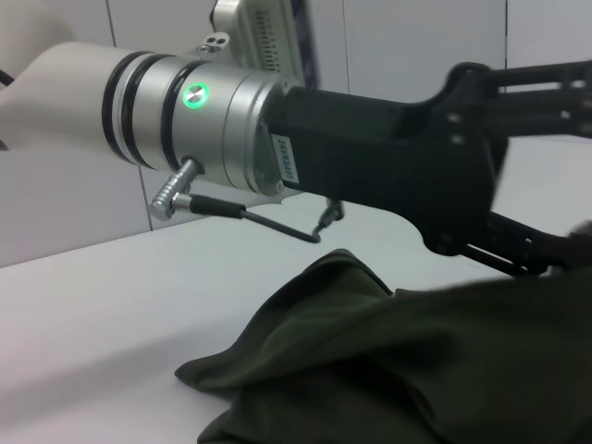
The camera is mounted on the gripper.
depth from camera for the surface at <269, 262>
The camera is 66.6 cm from the surface at <269, 262>.
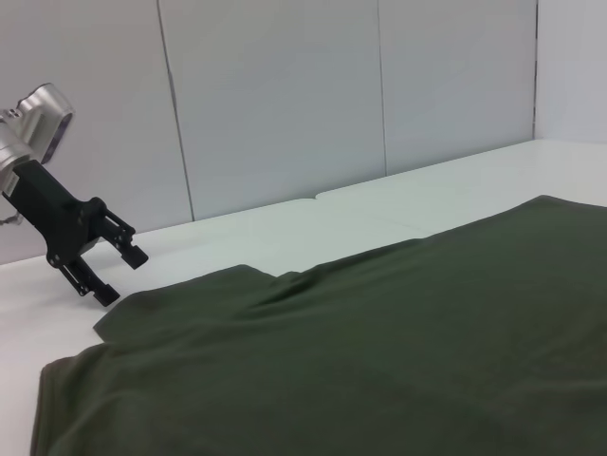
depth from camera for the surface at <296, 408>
The camera is 39.1 cm from the surface at <296, 408>.
